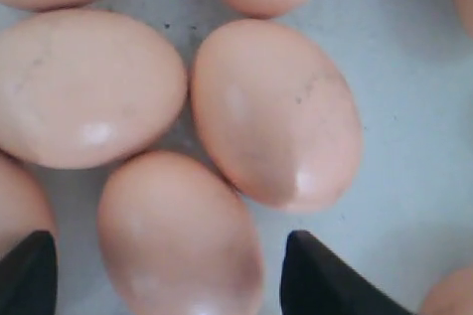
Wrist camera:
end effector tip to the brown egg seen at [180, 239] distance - 6mm
